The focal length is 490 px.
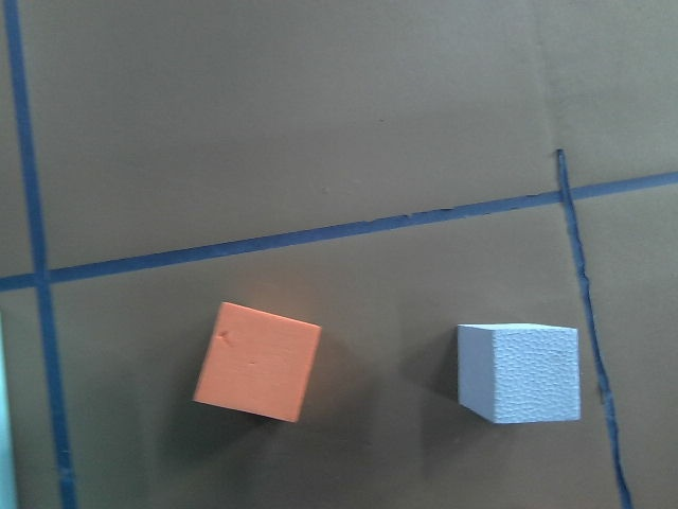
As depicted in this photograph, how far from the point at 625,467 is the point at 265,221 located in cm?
33.8

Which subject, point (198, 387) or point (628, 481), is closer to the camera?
point (198, 387)

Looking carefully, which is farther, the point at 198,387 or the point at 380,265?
the point at 380,265

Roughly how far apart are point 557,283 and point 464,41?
0.682ft

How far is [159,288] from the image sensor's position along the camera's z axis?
1.144 ft

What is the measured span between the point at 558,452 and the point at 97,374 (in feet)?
1.125

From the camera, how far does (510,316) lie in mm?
382

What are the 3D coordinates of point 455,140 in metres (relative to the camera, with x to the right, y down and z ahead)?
(0.091, -0.092, 0.389)

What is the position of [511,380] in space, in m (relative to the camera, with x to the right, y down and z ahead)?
(0.109, 0.078, 0.314)

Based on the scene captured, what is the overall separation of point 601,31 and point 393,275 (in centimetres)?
27.7

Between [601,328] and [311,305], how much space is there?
0.231 meters

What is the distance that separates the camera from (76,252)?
1.127ft

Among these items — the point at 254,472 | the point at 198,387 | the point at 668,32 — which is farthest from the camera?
the point at 668,32

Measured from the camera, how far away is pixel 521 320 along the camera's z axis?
38.3 cm

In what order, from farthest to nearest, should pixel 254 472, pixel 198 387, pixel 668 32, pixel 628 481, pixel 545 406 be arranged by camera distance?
pixel 668 32
pixel 628 481
pixel 254 472
pixel 545 406
pixel 198 387

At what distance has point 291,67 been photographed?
1.235ft

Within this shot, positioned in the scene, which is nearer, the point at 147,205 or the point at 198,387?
the point at 198,387

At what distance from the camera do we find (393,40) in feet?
1.279

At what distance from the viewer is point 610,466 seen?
15.03 inches

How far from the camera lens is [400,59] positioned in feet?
1.277

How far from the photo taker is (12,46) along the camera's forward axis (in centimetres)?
35.0

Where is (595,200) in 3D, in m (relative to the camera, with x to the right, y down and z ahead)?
(0.209, -0.046, 0.401)

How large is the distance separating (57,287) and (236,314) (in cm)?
13.8
